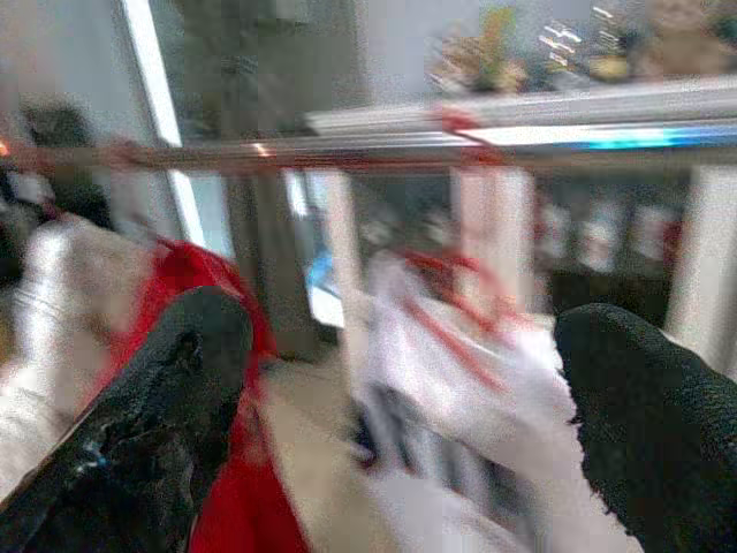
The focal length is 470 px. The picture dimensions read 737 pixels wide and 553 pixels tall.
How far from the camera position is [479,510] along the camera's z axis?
360mm

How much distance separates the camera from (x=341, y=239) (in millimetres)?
1026

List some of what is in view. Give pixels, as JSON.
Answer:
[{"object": "red hanger", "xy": [461, 311]}]

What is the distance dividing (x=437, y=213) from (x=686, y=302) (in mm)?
535

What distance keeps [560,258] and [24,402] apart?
0.850m

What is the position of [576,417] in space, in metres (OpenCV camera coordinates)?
(0.042, 0.030, 0.094)

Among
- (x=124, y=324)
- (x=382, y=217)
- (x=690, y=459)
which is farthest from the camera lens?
(x=382, y=217)

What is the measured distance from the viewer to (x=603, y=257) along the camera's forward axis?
0.848 metres

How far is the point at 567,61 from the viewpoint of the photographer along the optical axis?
0.959m

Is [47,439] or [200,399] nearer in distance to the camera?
[200,399]

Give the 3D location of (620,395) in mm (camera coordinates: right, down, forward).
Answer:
(43, 21, 79)

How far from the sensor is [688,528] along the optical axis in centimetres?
6.5

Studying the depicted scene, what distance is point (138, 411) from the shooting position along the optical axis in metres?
0.062

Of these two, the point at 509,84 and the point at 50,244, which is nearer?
the point at 50,244

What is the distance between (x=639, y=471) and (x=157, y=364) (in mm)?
77

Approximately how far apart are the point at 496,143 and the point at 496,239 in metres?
0.680

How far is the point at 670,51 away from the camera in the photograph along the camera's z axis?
89.4 centimetres

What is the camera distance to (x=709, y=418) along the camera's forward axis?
6.3 centimetres
